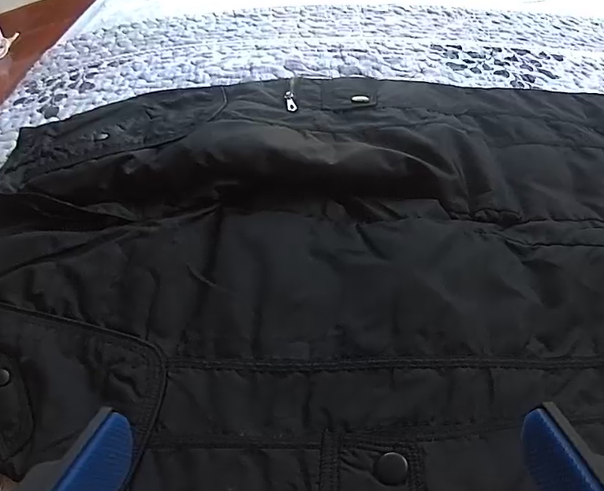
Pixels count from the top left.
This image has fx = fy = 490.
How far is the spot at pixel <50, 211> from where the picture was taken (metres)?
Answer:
roughly 0.351 m
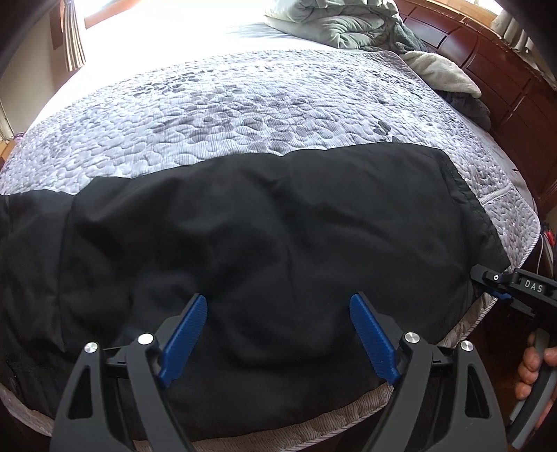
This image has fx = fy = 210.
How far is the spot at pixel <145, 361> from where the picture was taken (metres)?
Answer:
roughly 0.054 m
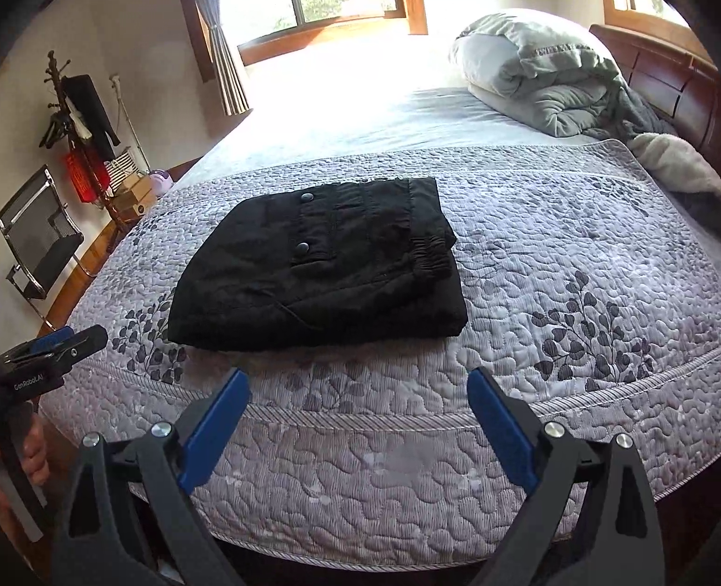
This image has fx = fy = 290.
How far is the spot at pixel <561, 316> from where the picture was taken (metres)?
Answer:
roughly 0.277 m
